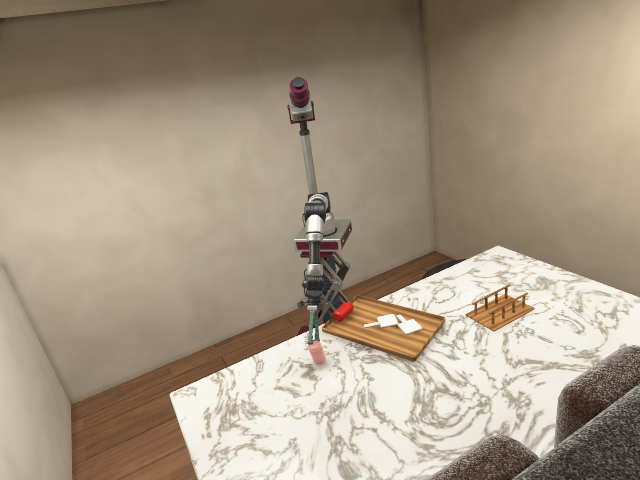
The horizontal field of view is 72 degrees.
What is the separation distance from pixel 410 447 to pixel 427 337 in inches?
24.46

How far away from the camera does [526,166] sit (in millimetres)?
3224

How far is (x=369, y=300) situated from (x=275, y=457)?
1.04m

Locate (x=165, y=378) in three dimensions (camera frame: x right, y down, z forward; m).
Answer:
(-1.143, 1.025, 3.285)

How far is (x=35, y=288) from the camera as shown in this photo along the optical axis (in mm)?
2849

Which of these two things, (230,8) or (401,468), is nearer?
(401,468)

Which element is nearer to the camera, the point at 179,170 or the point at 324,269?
the point at 324,269

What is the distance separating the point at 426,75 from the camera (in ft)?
12.52

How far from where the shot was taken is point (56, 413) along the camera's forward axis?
2740 millimetres

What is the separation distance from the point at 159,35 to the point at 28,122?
932 mm

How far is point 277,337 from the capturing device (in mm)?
3542

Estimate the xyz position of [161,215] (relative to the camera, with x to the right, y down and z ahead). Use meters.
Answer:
(-1.105, -0.171, 3.096)

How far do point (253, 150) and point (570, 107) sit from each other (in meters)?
2.13

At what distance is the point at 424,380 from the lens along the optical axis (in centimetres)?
183.9

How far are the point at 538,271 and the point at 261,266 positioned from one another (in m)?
2.03

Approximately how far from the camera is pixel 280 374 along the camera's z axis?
79.11 inches

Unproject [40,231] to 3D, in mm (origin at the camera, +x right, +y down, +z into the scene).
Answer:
(-1744, -53, 2770)

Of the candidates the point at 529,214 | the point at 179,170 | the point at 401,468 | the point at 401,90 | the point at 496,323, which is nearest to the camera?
the point at 401,468

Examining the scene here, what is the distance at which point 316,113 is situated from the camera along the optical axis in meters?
3.44

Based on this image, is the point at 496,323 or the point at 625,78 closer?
the point at 496,323

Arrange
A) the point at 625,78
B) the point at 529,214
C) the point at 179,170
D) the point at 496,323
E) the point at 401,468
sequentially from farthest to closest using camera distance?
the point at 529,214, the point at 179,170, the point at 625,78, the point at 496,323, the point at 401,468

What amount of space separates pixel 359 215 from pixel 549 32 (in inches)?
75.19

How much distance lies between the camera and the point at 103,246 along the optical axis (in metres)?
2.97
